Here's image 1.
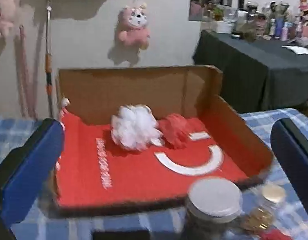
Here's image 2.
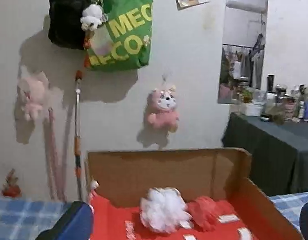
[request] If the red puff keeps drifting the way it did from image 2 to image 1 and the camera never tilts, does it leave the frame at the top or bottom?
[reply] Top.
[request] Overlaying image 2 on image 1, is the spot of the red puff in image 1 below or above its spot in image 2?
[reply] Above.
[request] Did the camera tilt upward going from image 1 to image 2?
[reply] Yes.
